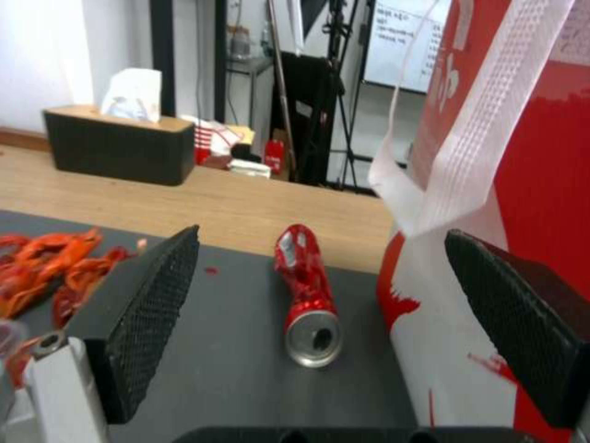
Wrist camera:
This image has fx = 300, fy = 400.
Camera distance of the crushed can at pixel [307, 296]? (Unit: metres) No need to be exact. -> 0.28 m
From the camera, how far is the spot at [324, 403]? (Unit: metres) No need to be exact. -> 0.26 m
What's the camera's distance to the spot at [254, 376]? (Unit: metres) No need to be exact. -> 0.27 m
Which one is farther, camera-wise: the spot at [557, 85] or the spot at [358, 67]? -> the spot at [358, 67]
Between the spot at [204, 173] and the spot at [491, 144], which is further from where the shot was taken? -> the spot at [204, 173]
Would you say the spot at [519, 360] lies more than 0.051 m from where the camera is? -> yep
